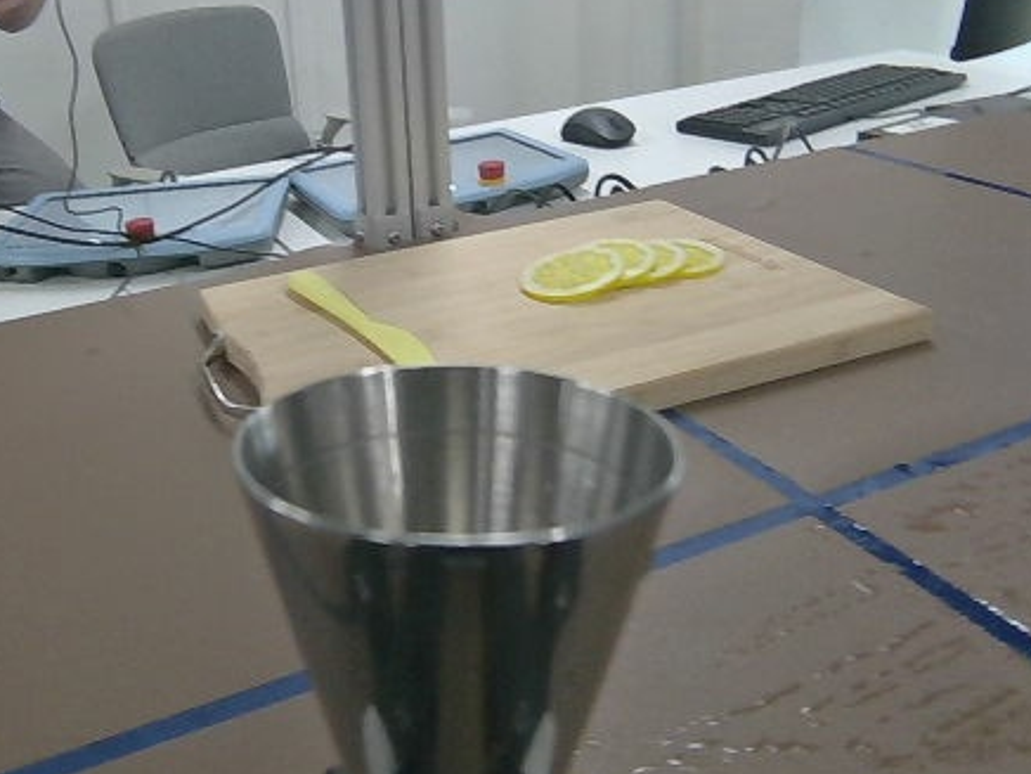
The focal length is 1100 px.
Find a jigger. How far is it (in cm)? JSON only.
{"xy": [455, 519], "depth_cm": 14.7}
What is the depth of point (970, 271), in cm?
62.3
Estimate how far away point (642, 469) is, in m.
0.13
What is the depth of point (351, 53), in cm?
69.2
